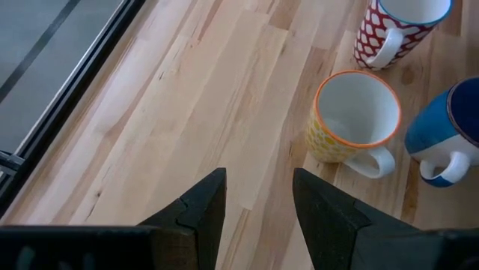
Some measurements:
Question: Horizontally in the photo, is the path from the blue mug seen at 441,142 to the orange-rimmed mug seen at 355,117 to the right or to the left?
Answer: Left.

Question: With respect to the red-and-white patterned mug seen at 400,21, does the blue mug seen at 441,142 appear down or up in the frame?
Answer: Down.

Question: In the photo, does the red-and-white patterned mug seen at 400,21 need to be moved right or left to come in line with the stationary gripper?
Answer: Left.

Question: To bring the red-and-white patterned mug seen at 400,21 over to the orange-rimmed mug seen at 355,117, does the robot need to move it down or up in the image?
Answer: Down.

